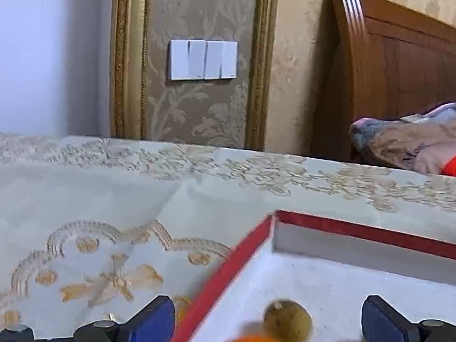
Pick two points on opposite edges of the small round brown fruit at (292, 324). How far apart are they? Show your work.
Actual size ≈ 3.0 cm
Opposite edges: (265, 310), (310, 334)
Apparent size = √((310 − 265)² + (334 − 310)²) = 51 px
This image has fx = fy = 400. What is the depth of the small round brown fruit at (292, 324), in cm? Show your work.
Distance = focal length × actual size ÷ apparent size = 400 × 3.0 ÷ 51 = 23.5 cm
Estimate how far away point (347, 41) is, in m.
1.049
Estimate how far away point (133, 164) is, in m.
0.475
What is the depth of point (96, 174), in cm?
43.5
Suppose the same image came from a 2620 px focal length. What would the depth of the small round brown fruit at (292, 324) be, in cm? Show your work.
Distance = focal length × actual size ÷ apparent size = 2620 × 3.0 ÷ 51 = 154.1 cm
